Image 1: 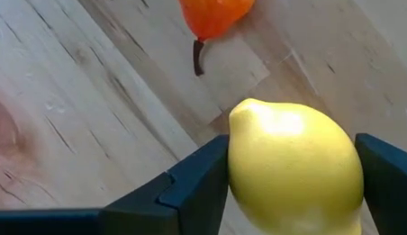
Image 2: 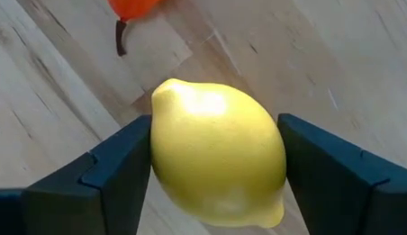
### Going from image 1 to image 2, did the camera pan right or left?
Right

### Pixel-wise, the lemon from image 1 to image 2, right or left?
Left

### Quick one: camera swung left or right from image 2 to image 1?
Left

